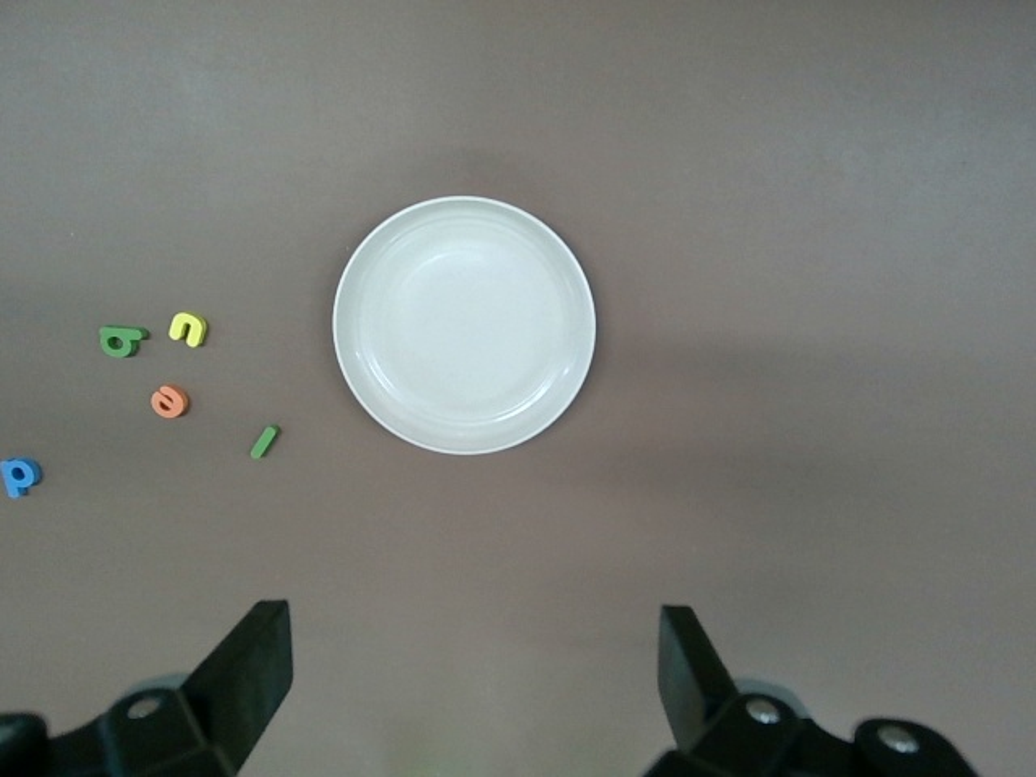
How wide does the empty beige plate measure, in cm?
=> Approximately 19.9 cm
